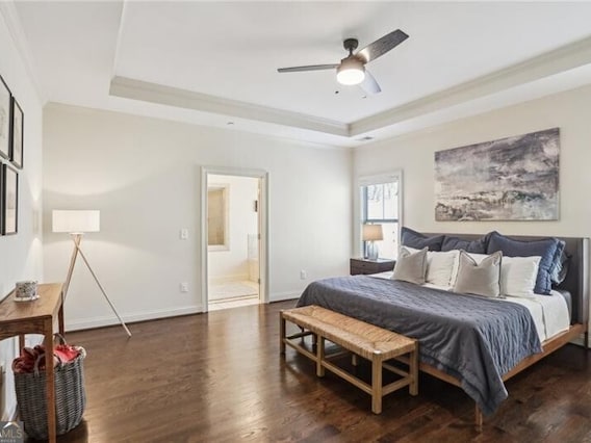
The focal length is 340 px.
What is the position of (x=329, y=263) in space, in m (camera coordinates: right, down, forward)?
(0.59, 0.74, 6.04)

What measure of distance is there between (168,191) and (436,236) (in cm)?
357

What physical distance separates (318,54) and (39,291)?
9.59ft

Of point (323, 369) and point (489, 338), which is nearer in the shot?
point (489, 338)

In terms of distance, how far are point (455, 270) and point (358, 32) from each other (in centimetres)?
251

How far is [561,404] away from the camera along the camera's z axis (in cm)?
244

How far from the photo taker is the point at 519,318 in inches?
103

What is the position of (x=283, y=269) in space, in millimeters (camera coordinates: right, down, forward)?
(-195, 780, 5525)

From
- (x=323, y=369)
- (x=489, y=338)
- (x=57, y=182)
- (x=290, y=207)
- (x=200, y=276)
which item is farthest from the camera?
(x=290, y=207)

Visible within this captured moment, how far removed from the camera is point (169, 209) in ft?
14.9

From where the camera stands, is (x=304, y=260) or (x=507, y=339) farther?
(x=304, y=260)

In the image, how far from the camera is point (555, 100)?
362cm

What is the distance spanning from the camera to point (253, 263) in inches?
295

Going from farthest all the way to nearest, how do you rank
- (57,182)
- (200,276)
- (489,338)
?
(200,276) → (57,182) → (489,338)

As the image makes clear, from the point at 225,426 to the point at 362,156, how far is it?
484 centimetres

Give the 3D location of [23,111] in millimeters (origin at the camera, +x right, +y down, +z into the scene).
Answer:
(-2183, -880, 2723)

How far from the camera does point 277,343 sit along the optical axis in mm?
3625

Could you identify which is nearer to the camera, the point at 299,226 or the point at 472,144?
the point at 472,144

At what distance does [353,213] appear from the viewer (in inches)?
247

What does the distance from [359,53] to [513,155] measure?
95.9 inches

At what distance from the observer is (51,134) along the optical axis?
3.81m

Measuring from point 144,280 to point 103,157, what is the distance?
1.59m

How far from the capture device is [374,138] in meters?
5.49
